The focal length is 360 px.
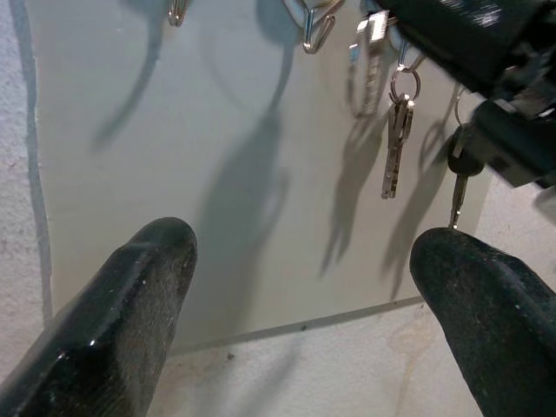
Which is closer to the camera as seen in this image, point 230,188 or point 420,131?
point 230,188

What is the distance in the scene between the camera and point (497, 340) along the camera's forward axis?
68 mm

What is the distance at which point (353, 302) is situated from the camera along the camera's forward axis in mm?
265

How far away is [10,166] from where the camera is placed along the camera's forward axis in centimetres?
14.5

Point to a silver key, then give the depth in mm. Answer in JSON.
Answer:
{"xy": [395, 156], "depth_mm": 210}

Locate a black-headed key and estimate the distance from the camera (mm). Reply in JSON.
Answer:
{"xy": [458, 168], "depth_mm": 237}

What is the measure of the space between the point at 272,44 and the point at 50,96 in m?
0.101

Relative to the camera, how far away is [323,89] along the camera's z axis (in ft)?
0.633

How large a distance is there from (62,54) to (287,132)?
0.350ft

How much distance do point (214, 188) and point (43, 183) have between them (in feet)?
0.249

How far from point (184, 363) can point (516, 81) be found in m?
0.220

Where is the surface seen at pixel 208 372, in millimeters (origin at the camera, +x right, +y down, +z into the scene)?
(-49, 106, 229)

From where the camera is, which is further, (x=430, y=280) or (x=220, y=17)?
(x=220, y=17)

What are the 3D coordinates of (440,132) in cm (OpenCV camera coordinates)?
(10.9, -5.4, 24.3)

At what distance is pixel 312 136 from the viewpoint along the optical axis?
0.200 meters

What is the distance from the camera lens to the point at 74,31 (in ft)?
0.452

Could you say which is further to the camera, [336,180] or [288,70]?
[336,180]

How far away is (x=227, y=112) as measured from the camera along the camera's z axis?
17.4 centimetres

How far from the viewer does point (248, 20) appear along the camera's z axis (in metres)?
0.164
